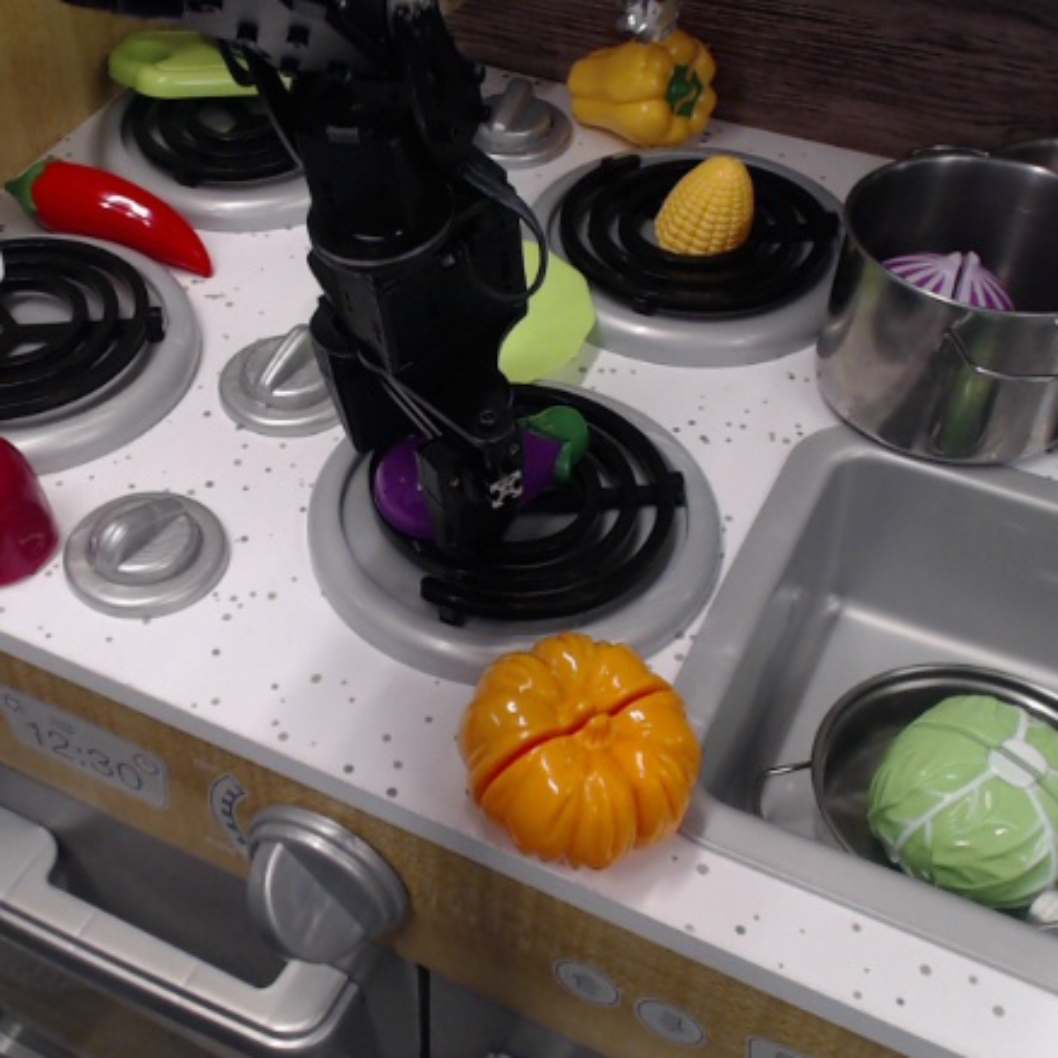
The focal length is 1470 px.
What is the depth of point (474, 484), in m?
0.420
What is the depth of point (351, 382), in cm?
46.7
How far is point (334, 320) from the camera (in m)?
0.454
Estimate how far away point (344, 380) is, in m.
0.464
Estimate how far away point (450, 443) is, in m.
0.413
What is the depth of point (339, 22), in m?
0.306
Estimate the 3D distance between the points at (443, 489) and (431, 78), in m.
0.118
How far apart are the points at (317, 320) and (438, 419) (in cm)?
5.8
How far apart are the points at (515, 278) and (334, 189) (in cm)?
6.5
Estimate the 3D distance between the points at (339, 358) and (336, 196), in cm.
8.5
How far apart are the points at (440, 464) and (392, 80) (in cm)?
10.5
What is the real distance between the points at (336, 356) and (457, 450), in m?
0.065
